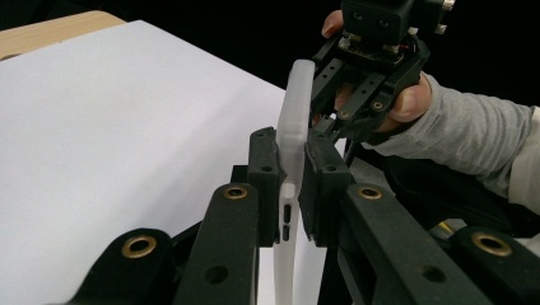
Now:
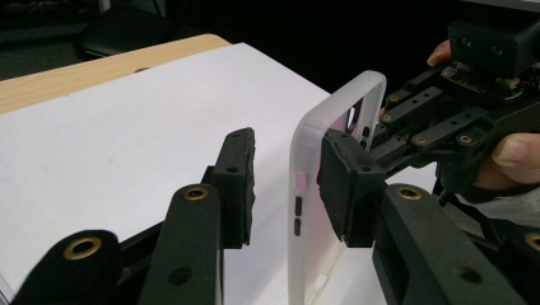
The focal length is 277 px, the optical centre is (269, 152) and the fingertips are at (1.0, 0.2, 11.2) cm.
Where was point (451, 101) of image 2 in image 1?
[352, 69]
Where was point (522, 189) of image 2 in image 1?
[406, 126]
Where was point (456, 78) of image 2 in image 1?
[353, 48]
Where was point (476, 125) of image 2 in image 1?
[381, 90]
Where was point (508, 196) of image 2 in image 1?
[397, 134]
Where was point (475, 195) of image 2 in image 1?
[375, 139]
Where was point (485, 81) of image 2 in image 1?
[375, 49]
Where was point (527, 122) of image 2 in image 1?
[409, 78]
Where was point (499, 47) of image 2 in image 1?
[385, 20]
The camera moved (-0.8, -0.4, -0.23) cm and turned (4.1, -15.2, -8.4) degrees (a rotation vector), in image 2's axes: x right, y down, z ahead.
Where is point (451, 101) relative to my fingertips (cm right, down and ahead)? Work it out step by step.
In image 1: (352, 69)
Lens distortion: small
With the camera's turn undone = (352, 69) rotated by (-4.1, 15.2, 8.4) degrees = (450, 101)
Disparity in x = 450 - 451 = -1 px, too small to triangulate
Depth by eye ~ 21.3 cm
Right of the camera = (x - centre x) * depth / focal length = (451 - 269) * 21.3 / 277 = 14.0 cm
Down from the camera = (y - centre y) * depth / focal length = (101 - 152) * 21.3 / 277 = -3.9 cm
Offset = (right, down, depth) - fingertips = (14.0, -3.9, 21.3) - (1.0, 0.2, 11.2) = (13.0, -4.1, 10.1) cm
Between the fingers? no
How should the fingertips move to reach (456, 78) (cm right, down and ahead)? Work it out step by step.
In image 1: (353, 48)
Lens distortion: small
With the camera's turn undone = (353, 48) rotated by (-4.1, 15.2, 8.4) degrees = (454, 78)
Disparity in x = 454 - 456 = -2 px, too small to triangulate
Depth by eye ~ 21.5 cm
Right of the camera ~ 14.7 cm
Down from the camera ~ -5.9 cm
Offset = (right, down, depth) - fingertips = (14.7, -5.9, 21.5) - (1.0, 0.2, 11.2) = (13.7, -6.1, 10.3) cm
Between the fingers? no
